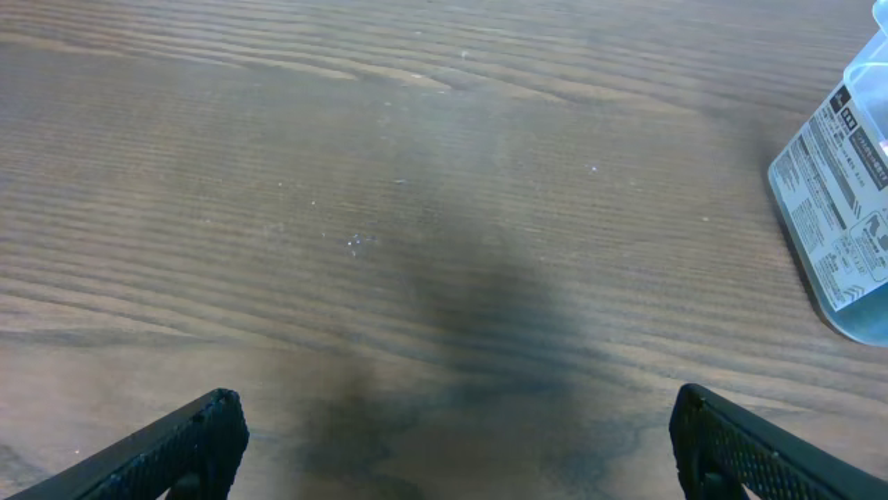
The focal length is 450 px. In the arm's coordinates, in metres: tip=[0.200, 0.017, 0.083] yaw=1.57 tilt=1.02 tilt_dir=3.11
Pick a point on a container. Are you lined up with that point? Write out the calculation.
Container: at (827, 172)
Where the gripper would land, going straight down: (434, 468)
Gap right in the picture ≈ 0.181 m
Gap up in the picture ≈ 0.121 m
Picture right, in the arm's axes = (cos(yaw), sin(yaw)) = (cos(1.57), sin(1.57)) = (0.001, 1.000)
Picture up, in the arm's axes = (-sin(yaw), cos(yaw)) = (-1.000, 0.001)
Move = gap right · picture right + gap up · picture up = 0.181 · (0.001, 1.000) + 0.121 · (-1.000, 0.001) = (-0.121, 0.181) m
New position = tip + move = (0.200, 0.017) + (-0.121, 0.181) = (0.079, 0.198) m
Distance to move = √((-0.121)² + 0.181²) = 0.218 m
Lined up (within 0.02 m)? 0.218 ≥ 0.02, so no
